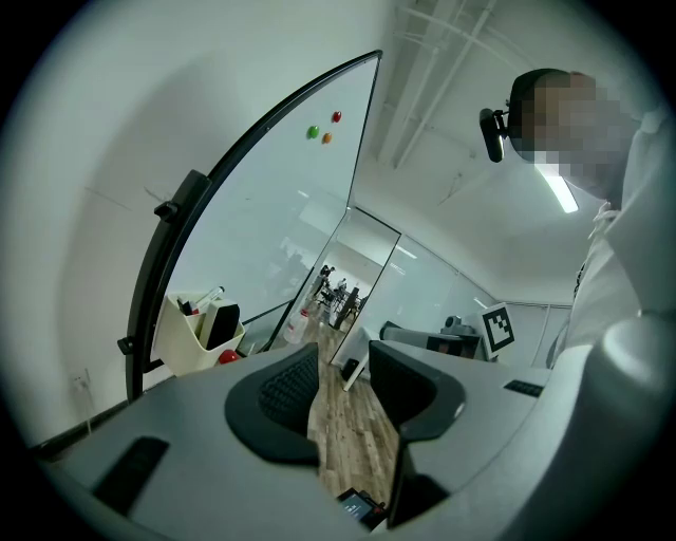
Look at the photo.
Q1. what is the distance from camera to pixel 363,261 minus the distance to pixel 395,255
[m] Number only.
A1. 0.94

Q2. Is pixel 430,236 farther from the camera than pixel 354,119, or is it the other way around?
A2. pixel 430,236

Q3. Am I right that pixel 290,324 is closer to the camera than pixel 254,264, or not? Answer yes or no.
A3. No

Q4. how far is pixel 395,255 from pixel 354,119 in real life
[m] Number only.
A4. 2.01

